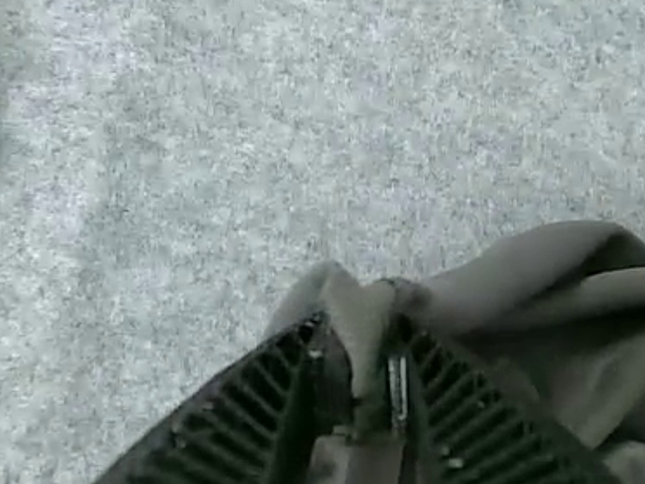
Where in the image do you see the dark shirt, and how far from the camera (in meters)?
(642,333), 0.298 meters

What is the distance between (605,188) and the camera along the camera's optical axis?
13.21 inches

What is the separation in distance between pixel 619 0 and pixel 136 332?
26.3cm

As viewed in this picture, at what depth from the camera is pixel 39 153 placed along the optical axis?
34.1cm

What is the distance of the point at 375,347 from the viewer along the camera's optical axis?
0.126 metres

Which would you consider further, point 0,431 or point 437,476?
point 0,431

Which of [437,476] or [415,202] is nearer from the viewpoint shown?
[437,476]

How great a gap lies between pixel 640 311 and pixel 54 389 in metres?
0.228

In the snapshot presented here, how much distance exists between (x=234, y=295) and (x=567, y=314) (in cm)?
13.2

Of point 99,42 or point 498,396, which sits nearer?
point 498,396

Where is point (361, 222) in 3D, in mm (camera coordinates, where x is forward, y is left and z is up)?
(333, -16, 8)

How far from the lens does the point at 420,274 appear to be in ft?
1.072

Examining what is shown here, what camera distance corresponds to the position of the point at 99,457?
310 millimetres

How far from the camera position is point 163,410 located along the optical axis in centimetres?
31.5

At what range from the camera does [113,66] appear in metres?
0.351

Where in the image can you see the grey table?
(378, 23)

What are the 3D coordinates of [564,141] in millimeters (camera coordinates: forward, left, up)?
(341, -107, 45)

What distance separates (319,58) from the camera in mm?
351
